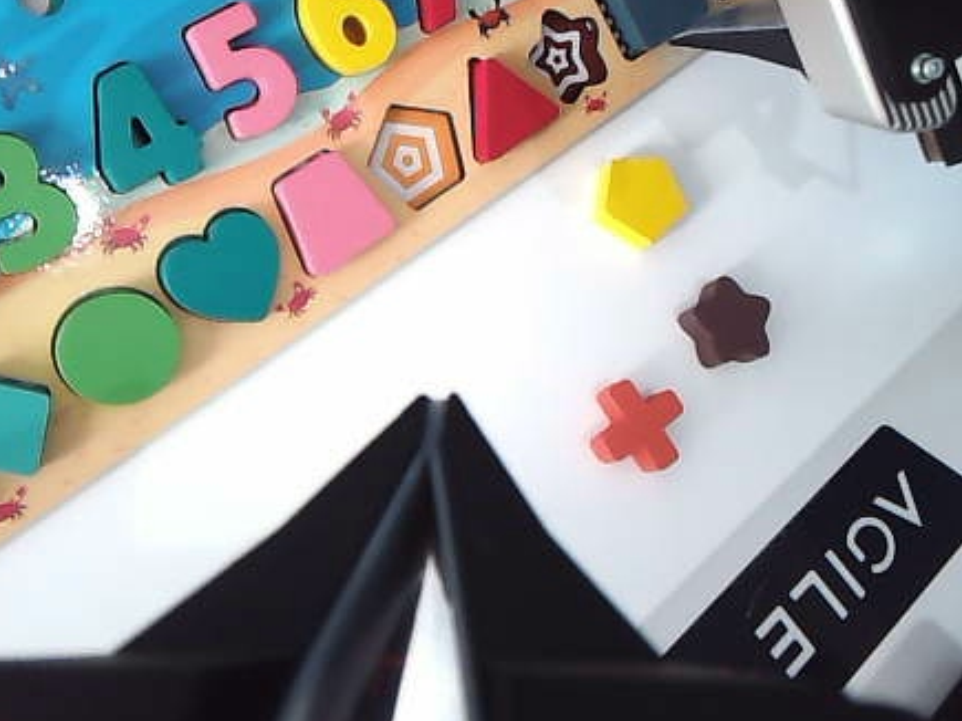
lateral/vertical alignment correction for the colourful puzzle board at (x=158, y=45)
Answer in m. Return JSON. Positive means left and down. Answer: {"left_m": 0.104, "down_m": -0.004}
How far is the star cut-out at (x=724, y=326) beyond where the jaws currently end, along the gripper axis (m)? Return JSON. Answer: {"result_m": 0.214}
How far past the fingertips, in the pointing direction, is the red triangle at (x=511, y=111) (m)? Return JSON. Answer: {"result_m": 0.233}
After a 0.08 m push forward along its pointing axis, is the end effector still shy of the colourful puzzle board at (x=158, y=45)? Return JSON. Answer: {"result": true}
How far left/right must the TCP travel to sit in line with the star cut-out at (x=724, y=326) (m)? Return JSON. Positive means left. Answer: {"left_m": -0.084}
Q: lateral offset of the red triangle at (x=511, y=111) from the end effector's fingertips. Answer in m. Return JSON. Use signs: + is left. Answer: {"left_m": -0.004}
